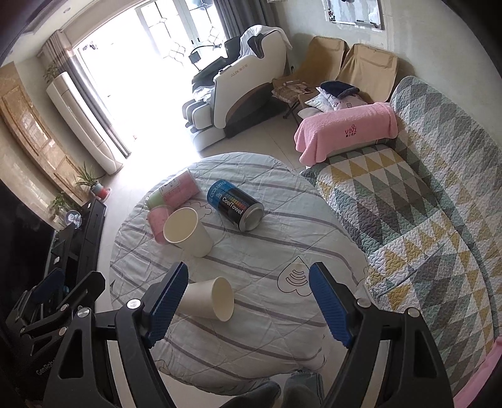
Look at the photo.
At full length, the blue-black CoolTowel can measures close to 0.124 meters.
From where the picture was taken, the pink towel seen at (321, 133) is about 0.774 meters away.
As the crow flies, the blue-black CoolTowel can seen at (237, 206) to the patterned quilt seen at (382, 200) is 0.713 meters.
The distance separating the pink towel seen at (321, 133) and the white paper cup seen at (184, 230) is roughly 0.738 meters.
The width of the blue-black CoolTowel can is 0.059 meters.
The distance from the camera to the patterned quilt seen at (382, 200) is 0.707 meters.
